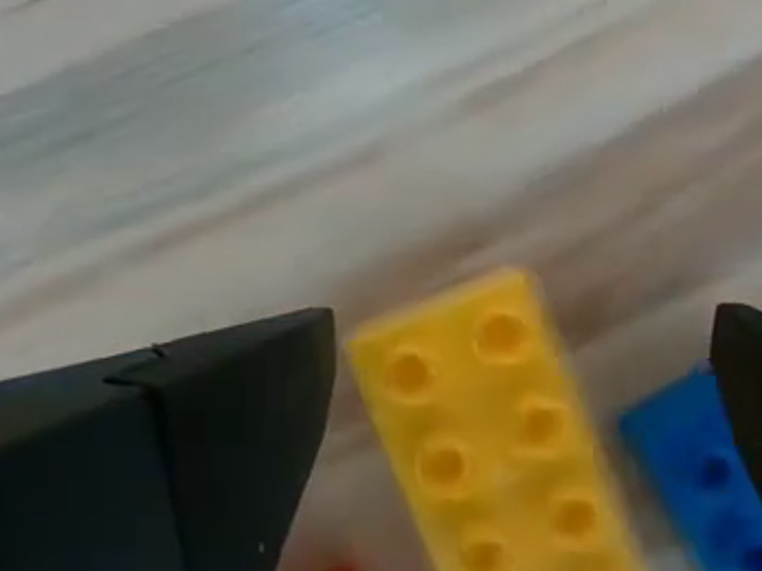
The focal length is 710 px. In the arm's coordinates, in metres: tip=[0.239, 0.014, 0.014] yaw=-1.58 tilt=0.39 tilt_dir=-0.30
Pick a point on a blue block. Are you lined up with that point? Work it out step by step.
Blue block: at (697, 486)
Going straight down, the gripper lands at: (512, 329)
Gap right in the picture ~ 0.038 m
Gap up in the picture ~ -0.034 m
Picture right, in the arm's axes = (cos(yaw), sin(yaw)) = (cos(-1.58), sin(-1.58)) = (-0.009, -1.000)
Picture up, in the arm's axes = (-sin(yaw), cos(yaw)) = (1.000, -0.009)
Move = gap right * picture right + gap up * picture up = 0.038 * (-0.009, -1.000) + (-0.034) * (1.000, -0.009) = (-0.034, -0.038) m
Target = tip + move = (0.239, 0.014) + (-0.034, -0.038) = (0.205, -0.024) m
Length of the move = sqrt((-0.034)**2 + (-0.038)**2) = 0.051 m
Lined up (within 0.02 m)? 0.051 >= 0.02, so no
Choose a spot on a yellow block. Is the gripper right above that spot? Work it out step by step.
Yellow block: at (492, 451)
Going straight down, the gripper lands at: (512, 329)
Gap right in the picture ~ -0.004 m
Gap up in the picture ~ -0.020 m
Picture right, in the arm's axes = (cos(yaw), sin(yaw)) = (cos(-1.58), sin(-1.58)) = (-0.009, -1.000)
Picture up, in the arm's axes = (-sin(yaw), cos(yaw)) = (1.000, -0.009)
Move = gap right * picture right + gap up * picture up = -0.004 * (-0.009, -1.000) + (-0.020) * (1.000, -0.009) = (-0.020, 0.004) m
Target = tip + move = (0.239, 0.014) + (-0.020, 0.004) = (0.219, 0.018) m
Length of the move = sqrt((-0.020)**2 + 0.004**2) = 0.02040 m
Lined up (within 0.02 m)? 0.02040 >= 0.02, so no
